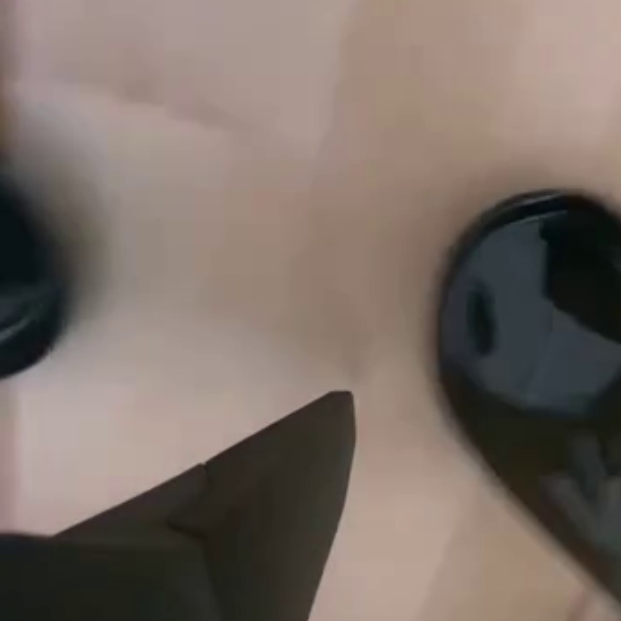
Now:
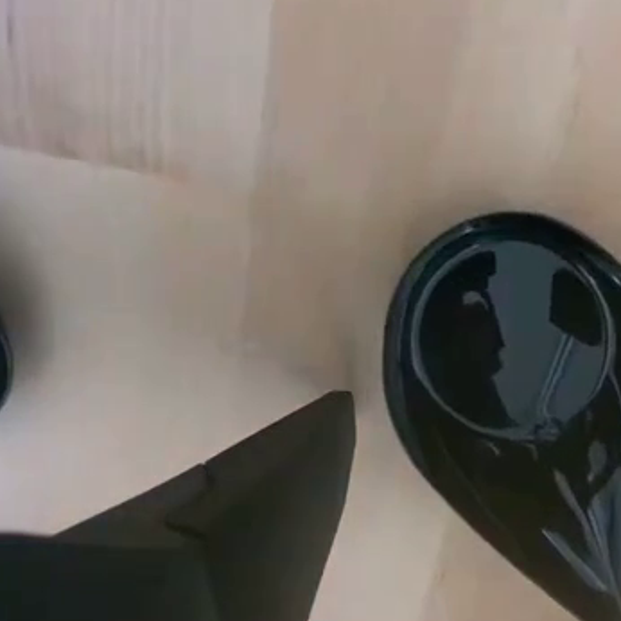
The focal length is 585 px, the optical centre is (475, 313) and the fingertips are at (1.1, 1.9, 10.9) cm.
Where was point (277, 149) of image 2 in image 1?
[337, 115]
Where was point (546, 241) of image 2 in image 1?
[588, 221]
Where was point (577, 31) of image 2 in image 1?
out of view
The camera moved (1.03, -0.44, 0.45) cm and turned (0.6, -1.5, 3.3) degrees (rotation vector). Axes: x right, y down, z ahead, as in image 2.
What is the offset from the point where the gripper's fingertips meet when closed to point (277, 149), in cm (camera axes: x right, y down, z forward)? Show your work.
Match in image 1: (337, 115)
Lens distortion: small
With the camera's turn undone = (337, 115) rotated by (-0.6, 1.5, -3.3) degrees = (343, 131)
Parallax in x = 343 - 277 = 66 px
Pixels from centre = 343 - 475 = -132 px
Depth = (focal length * move right - pixels from centre * move ahead) / parallax = (585 * 1.03 - (-132) * 0.45) / 66 = (602.55 - (-59.4)) / 66 = 661.95 / 66 = 10.0 cm
Right of the camera = (x - centre x) * depth / focal length = (277 - 475) * 10.0 / 585 = -3.4 cm
Down from the camera = (y - centre y) * depth / focal length = (149 - 313) * 10.0 / 585 = -2.8 cm
From the fingertips = (right, down, depth) - fingertips = (-3.4, -2.8, 10.0) - (1.1, 1.9, 10.9) = (-4.5, -4.7, -0.9) cm
Is that point where the fingertips would close? no
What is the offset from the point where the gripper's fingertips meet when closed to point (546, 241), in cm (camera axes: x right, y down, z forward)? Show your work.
Match in image 1: (588, 221)
Lens distortion: small
With the camera's turn undone = (588, 221) rotated by (-0.6, 1.5, -3.3) degrees = (598, 220)
Parallax in x = 598 - 546 = 52 px
Pixels from centre = 598 - 475 = 123 px
Depth = (focal length * move right - pixels from centre * move ahead) / parallax = (585 * 1.03 - 123 * 0.45) / 52 = (602.55 - 55.35) / 52 = 547.2 / 52 = 10.5 cm
Right of the camera = (x - centre x) * depth / focal length = (546 - 475) * 10.5 / 585 = 1.3 cm
Down from the camera = (y - centre y) * depth / focal length = (241 - 313) * 10.5 / 585 = -1.3 cm
From the fingertips = (right, down, depth) - fingertips = (1.3, -1.3, 10.5) - (1.1, 1.9, 10.9) = (0.2, -3.2, -0.4) cm
Is that point where the fingertips would close? no
